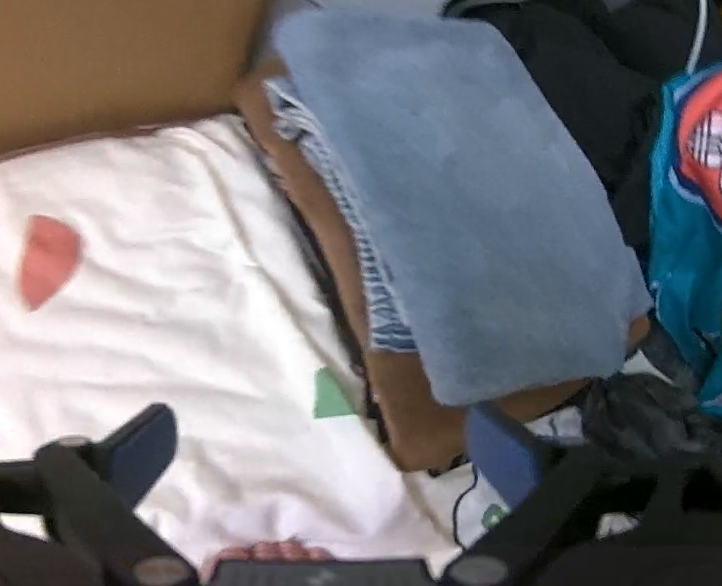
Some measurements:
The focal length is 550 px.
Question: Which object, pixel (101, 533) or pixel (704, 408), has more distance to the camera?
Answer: pixel (704, 408)

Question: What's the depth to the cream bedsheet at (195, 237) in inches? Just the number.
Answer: 15.0

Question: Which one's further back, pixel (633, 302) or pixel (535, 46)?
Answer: pixel (535, 46)

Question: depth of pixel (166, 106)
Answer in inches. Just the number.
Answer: 15.0

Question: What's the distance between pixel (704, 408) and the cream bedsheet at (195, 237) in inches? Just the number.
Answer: 19.6

